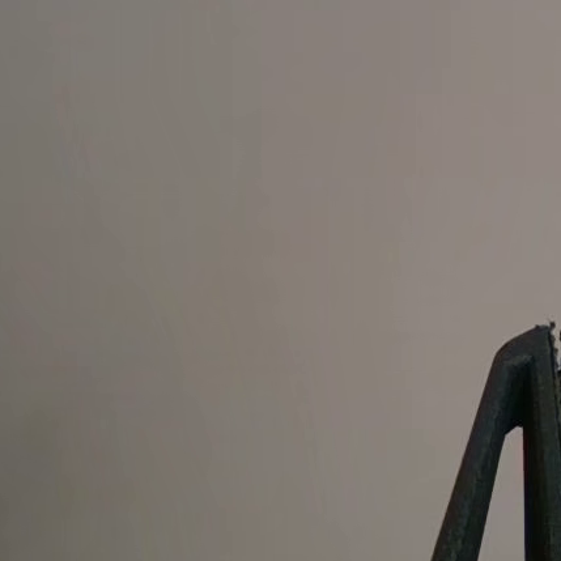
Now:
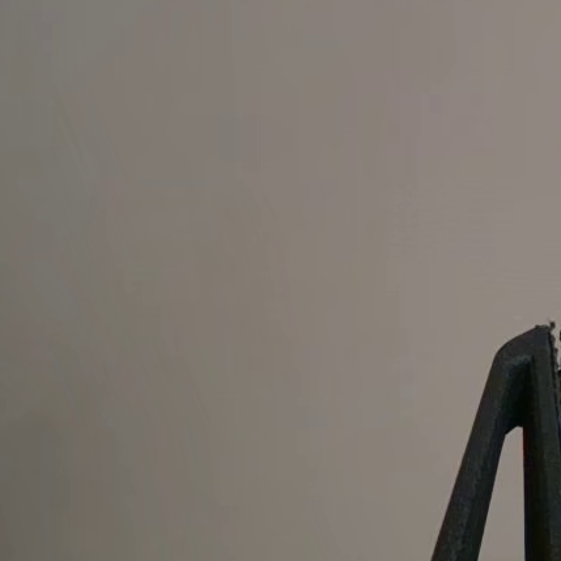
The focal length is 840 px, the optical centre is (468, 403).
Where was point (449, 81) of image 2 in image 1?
[448, 83]
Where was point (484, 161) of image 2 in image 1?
[484, 163]
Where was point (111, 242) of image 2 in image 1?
[112, 243]
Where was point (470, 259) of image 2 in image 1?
[469, 260]
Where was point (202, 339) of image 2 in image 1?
[202, 340]
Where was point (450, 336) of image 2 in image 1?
[450, 337]
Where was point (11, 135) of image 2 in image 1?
[11, 137]
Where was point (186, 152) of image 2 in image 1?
[186, 154]
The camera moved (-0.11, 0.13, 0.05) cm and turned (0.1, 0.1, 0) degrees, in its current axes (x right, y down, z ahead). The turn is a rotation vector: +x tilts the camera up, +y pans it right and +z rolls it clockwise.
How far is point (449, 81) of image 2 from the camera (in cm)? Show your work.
In image 1: (448, 83)
Lens distortion: small
With the camera's turn undone = (448, 83) rotated by (-0.1, -0.1, 0) degrees = (447, 85)
Disparity in y = 85 - 81 = 4 px, too small to triangulate
Estimated depth ~ 44.9 cm
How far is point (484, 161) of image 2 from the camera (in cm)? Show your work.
In image 1: (484, 163)
Lens distortion: small
With the camera's turn undone = (484, 163) rotated by (-0.1, -0.1, 0) degrees = (483, 165)
Disparity in y = 165 - 161 = 4 px, too small to triangulate
Estimated depth ~ 47.9 cm
